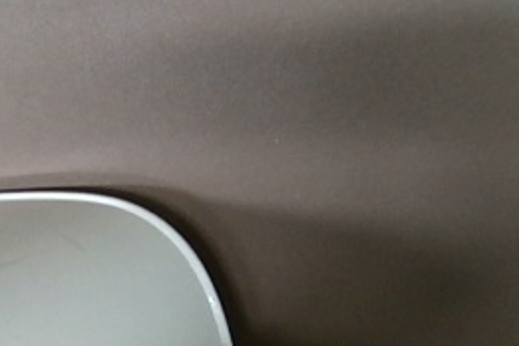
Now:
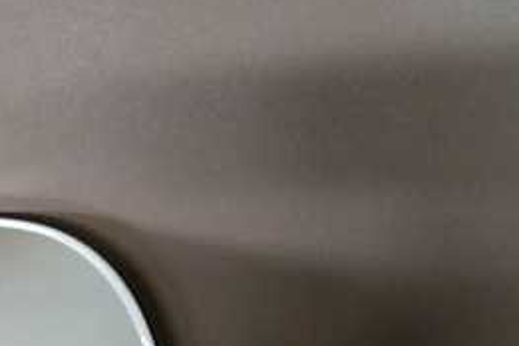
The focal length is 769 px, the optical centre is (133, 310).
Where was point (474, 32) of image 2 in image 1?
[517, 9]
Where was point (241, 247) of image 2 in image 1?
[299, 213]
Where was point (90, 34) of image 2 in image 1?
[154, 19]
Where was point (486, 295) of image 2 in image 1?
out of view
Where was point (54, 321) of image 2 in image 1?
[133, 285]
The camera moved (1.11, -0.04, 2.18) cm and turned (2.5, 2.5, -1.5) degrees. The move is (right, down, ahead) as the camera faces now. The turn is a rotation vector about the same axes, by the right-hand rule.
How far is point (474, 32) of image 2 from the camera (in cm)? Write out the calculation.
Same point in image 1: (517, 9)
Lens distortion: small
With the camera's turn undone = (517, 9) rotated by (-2.5, -2.5, 1.5) degrees = (477, 62)
Disparity in y = 62 - 32 = 30 px
Pixels from centre = 62 - 310 = -248 px
Depth = (focal length * move down - pixels from centre * move ahead) / disparity = (769 * (-0.04) - (-248) * 2.18) / 30 = (-30.76 - (-540.64)) / 30 = 509.88 / 30 = 17.0 cm
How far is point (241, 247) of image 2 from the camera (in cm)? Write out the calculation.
Same point in image 1: (299, 213)
Lens distortion: small
With the camera's turn undone = (299, 213) rotated by (-2.5, -2.5, 1.5) degrees = (266, 251)
Disparity in x = 266 - 241 = 25 px
Pixels from centre = 266 - 133 = 133 px
Depth = (focal length * move right - pixels from centre * move ahead) / disparity = (769 * 1.11 - 133 * 2.18) / 25 = (853.59 - 289.94) / 25 = 563.65 / 25 = 22.5 cm
